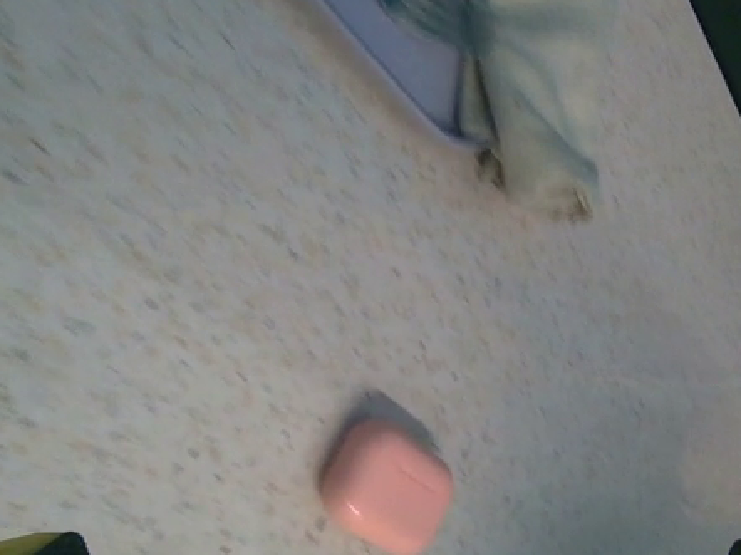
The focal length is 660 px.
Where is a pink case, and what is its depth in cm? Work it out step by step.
Position in the image: (386, 487)
Opposite edges: (363, 536), (411, 440)
Size in pixels = √((411 - 363)² + (536 - 440)²) = 107 px
Real size ≈ 4.1 cm
Distance = focal length × real size / size in pixels = 660 × 4.1 / 107 = 25.3 cm
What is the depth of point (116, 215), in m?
0.199
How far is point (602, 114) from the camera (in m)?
0.375
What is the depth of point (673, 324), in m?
0.451
